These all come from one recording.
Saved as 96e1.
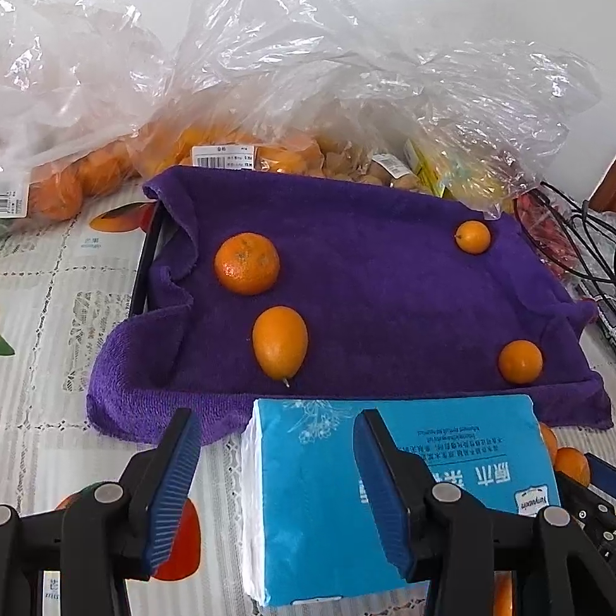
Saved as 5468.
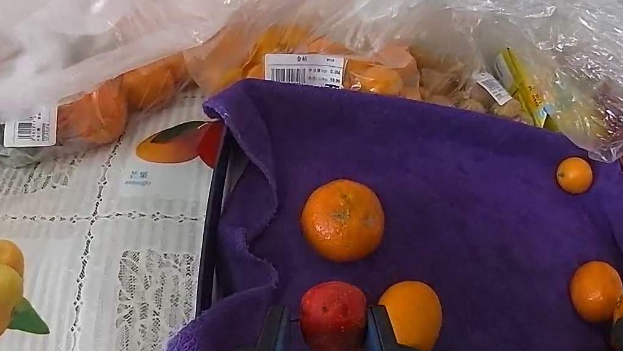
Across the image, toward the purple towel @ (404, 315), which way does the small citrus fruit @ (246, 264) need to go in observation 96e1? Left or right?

right

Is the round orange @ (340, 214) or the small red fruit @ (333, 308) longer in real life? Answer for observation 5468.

the round orange

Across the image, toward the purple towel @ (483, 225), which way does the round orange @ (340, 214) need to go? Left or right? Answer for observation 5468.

right

